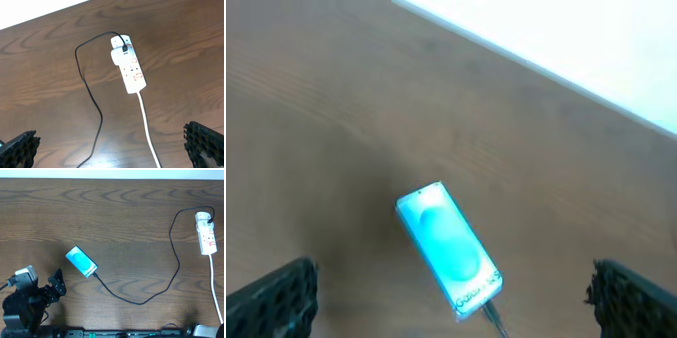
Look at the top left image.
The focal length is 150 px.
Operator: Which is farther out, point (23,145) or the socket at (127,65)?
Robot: The socket at (127,65) is the farther one.
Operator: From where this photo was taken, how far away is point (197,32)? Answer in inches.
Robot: Maybe 21.0 inches.
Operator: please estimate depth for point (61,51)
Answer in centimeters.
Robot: Its depth is about 57.0 centimeters.
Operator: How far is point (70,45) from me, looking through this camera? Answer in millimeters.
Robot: The depth is 572 millimeters.
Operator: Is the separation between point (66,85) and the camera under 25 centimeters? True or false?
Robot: False.
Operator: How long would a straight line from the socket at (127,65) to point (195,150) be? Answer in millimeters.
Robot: Roughly 445 millimeters.
